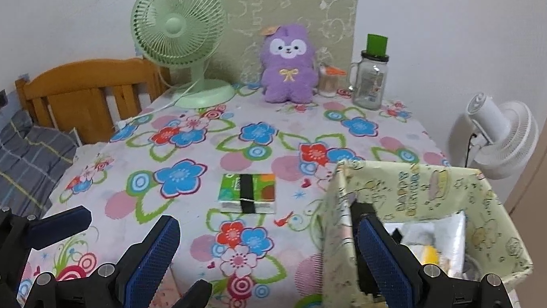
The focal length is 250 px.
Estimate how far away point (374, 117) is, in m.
0.543
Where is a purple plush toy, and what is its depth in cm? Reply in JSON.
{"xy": [289, 77], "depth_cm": 56.8}
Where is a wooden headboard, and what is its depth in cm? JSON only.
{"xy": [71, 88], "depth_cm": 71.9}
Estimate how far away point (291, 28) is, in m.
0.598
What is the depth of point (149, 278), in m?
0.076
